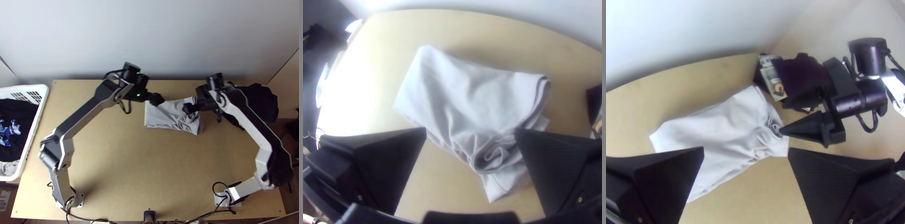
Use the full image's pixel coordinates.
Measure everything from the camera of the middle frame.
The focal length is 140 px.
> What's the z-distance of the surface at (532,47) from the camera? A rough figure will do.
Approx. 10 in.
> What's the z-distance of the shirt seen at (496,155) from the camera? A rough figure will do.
Approx. 6 in.
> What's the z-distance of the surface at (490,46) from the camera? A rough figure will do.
Approx. 11 in.
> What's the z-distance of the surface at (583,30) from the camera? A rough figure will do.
Approx. 9 in.
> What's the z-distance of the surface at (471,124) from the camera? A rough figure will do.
Approx. 8 in.
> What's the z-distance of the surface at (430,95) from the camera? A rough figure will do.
Approx. 10 in.
